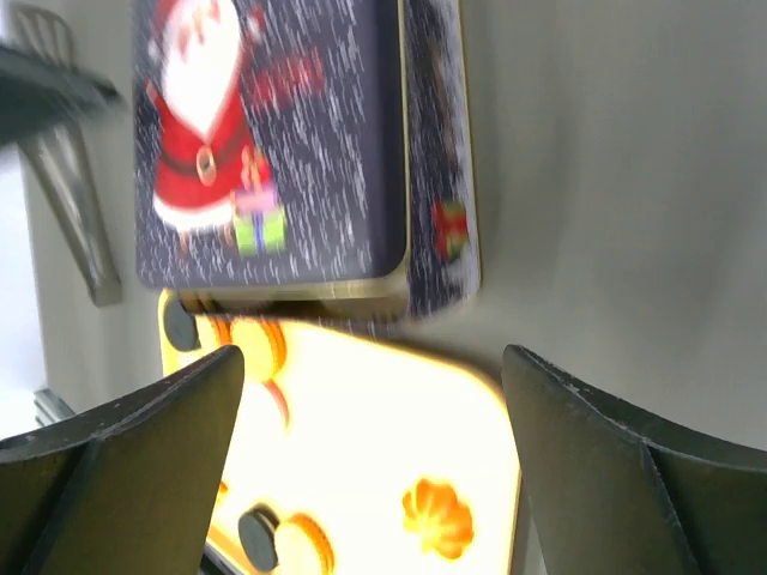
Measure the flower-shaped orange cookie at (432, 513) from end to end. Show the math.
Physical size ≈ 3.9 cm
Edges: (413, 489), (463, 551)
Size in the image = sqrt((463 - 413)^2 + (551 - 489)^2) = 80 px
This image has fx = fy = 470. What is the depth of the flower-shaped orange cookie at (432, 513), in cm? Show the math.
Depth = focal length * physical size / size in the image = 470 * 3.9 / 80 = 22.9 cm
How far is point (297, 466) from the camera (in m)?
0.315
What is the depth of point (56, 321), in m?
0.592
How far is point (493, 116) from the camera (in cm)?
19.3
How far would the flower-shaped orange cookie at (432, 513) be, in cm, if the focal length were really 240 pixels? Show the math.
Depth = focal length * physical size / size in the image = 240 * 3.9 / 80 = 11.7 cm
